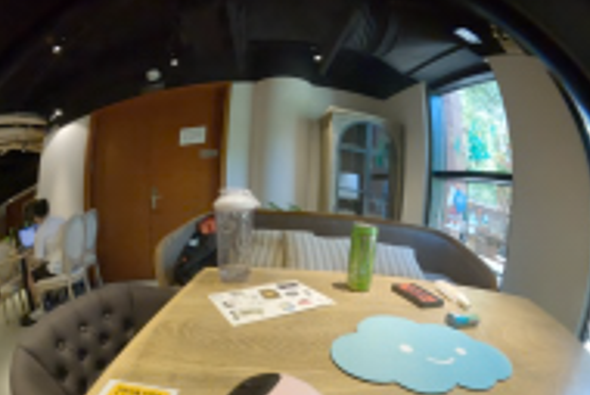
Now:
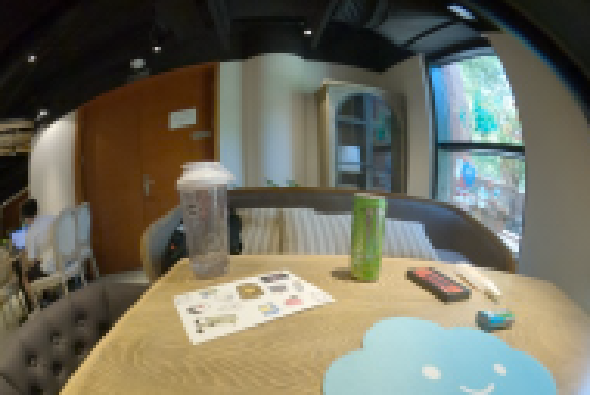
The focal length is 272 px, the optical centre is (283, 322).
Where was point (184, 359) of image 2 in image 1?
[228, 334]
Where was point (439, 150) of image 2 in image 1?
[433, 179]
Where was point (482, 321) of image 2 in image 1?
[450, 321]
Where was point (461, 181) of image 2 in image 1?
[452, 209]
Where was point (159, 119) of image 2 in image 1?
[170, 135]
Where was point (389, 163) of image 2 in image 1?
[386, 190]
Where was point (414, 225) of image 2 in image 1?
[405, 250]
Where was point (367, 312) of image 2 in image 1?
[360, 311]
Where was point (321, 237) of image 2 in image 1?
[320, 258]
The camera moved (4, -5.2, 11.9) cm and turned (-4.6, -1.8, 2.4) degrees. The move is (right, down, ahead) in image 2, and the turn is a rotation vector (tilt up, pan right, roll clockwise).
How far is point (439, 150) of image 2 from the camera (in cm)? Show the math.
Match in image 1: (433, 179)
Lens distortion: too large to triangulate
Depth: about 176.2 cm
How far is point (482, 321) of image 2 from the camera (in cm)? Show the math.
Match in image 1: (450, 321)
Lens distortion: too large to triangulate
Depth: about 32.6 cm
